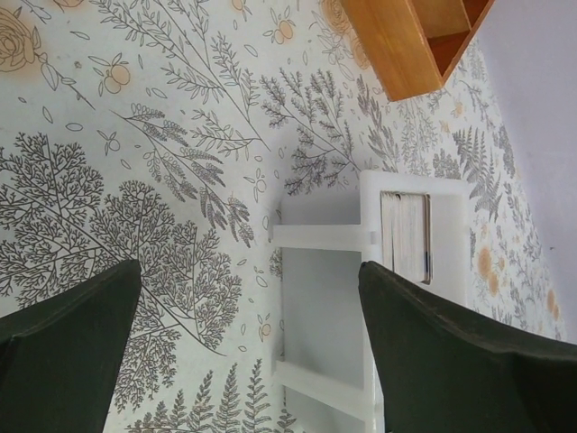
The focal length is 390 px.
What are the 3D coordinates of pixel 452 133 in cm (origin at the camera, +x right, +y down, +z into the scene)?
(18.1, -9.2, 44.7)

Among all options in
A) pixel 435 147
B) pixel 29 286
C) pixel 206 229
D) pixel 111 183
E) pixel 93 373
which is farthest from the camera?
pixel 435 147

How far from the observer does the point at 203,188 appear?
22.3 cm

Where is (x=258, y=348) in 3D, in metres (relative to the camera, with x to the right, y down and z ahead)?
(-0.020, 0.085, 0.249)

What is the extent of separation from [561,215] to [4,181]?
2.420 ft

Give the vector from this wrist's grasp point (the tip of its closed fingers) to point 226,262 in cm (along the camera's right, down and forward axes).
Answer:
(-2.3, 0.7, 8.5)

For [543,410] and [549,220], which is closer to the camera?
[543,410]

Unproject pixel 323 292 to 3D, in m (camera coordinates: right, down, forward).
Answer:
(0.020, 0.045, 0.234)

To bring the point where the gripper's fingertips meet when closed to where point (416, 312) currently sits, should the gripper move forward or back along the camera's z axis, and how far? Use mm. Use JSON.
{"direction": "back", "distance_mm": 48}

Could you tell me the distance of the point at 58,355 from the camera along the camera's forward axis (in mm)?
83

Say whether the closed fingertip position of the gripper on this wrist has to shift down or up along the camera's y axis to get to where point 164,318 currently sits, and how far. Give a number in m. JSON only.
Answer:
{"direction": "down", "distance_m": 0.035}

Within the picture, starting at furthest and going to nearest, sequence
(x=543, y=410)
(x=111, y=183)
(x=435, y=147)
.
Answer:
(x=435, y=147), (x=111, y=183), (x=543, y=410)

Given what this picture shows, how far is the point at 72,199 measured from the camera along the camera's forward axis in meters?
0.174

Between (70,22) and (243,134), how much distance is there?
0.110 m

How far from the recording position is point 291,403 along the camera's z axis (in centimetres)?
26.7

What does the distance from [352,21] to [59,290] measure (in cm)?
29.3

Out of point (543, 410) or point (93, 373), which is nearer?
point (543, 410)

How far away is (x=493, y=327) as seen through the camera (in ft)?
0.291

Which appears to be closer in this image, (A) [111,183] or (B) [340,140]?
(A) [111,183]

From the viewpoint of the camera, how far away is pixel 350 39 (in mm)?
323

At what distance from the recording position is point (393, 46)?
12.62 inches

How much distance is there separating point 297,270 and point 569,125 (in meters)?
0.499

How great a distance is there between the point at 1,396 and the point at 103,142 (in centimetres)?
14.4

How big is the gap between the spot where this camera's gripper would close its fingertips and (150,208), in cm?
8.2

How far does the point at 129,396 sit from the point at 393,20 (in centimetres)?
31.3

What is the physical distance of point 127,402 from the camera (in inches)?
7.46

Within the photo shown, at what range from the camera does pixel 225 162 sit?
23.5 cm
